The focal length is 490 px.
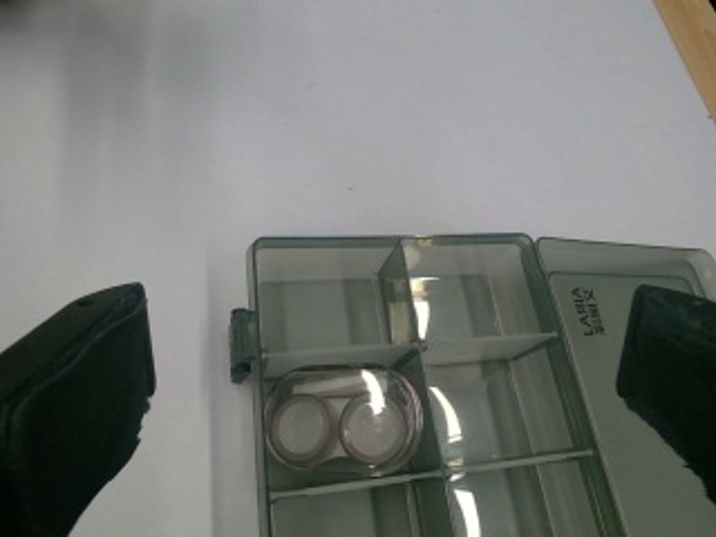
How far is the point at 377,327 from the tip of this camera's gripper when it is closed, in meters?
0.127

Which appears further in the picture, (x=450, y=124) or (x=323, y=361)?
(x=450, y=124)

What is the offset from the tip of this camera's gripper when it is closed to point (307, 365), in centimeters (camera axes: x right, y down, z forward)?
(-2.5, 3.3, 8.4)

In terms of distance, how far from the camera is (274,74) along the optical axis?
11.40 inches

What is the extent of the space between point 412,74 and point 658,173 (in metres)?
0.177

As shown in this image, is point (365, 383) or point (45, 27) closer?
point (365, 383)

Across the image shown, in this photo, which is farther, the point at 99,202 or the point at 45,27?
the point at 45,27

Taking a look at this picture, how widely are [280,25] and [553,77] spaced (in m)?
0.192

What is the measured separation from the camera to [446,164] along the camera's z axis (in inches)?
11.46

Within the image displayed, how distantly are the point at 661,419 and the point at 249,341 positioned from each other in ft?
0.466

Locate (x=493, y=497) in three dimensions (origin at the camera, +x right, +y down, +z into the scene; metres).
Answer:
(0.060, 0.102, 0.218)

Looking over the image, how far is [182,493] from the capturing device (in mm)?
192

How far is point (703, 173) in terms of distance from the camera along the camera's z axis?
1.108 feet

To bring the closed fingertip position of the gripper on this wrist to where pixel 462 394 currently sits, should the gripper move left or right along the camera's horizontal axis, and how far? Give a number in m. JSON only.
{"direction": "right", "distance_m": 0.044}

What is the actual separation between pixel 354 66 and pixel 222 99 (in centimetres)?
8.8

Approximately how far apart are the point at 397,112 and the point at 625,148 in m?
0.160

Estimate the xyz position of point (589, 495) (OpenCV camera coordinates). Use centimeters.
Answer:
(9.2, 9.0, 19.5)

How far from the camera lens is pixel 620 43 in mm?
379

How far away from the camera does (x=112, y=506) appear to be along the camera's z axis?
18.4cm

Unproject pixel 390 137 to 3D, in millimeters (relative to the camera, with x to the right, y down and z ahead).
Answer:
(19, -78, 290)

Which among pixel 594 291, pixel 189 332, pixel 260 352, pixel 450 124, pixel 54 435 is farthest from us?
pixel 450 124

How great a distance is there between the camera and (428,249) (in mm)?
222

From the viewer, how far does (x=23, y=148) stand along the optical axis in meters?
0.235

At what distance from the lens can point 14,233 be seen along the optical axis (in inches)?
8.56

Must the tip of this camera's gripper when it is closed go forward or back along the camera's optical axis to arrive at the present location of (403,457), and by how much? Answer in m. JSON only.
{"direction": "forward", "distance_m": 0.072}

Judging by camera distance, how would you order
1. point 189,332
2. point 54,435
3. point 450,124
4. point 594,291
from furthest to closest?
point 450,124
point 594,291
point 189,332
point 54,435

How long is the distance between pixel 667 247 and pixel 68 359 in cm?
30.5
